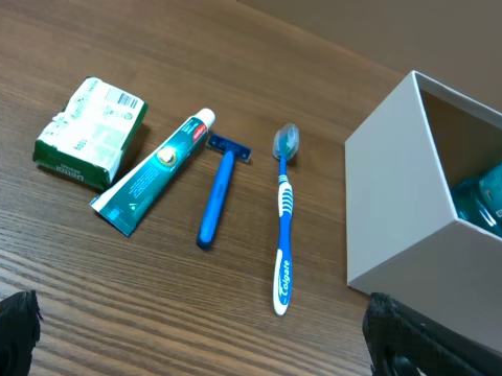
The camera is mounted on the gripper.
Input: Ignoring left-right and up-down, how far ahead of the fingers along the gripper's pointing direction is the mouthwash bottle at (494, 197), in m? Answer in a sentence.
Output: To be level with the mouthwash bottle at (494, 197), the gripper must still advance 0.216 metres.
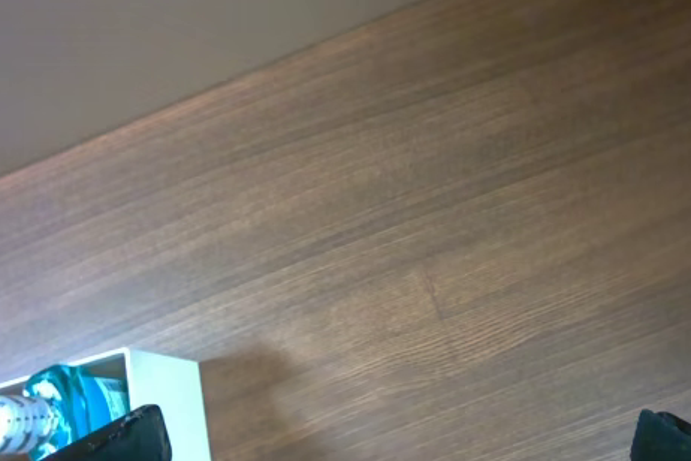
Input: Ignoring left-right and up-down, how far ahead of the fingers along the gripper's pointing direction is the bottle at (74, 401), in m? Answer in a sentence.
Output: To be level with the bottle at (74, 401), the gripper must still advance 0.169 metres.
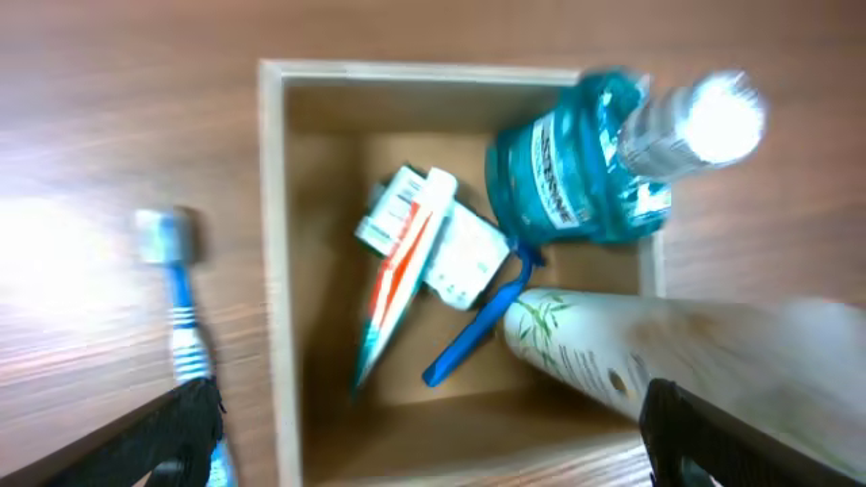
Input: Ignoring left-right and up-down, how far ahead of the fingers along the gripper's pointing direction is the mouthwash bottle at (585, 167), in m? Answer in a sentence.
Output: To be level with the mouthwash bottle at (585, 167), the gripper must still advance 0.117 metres.
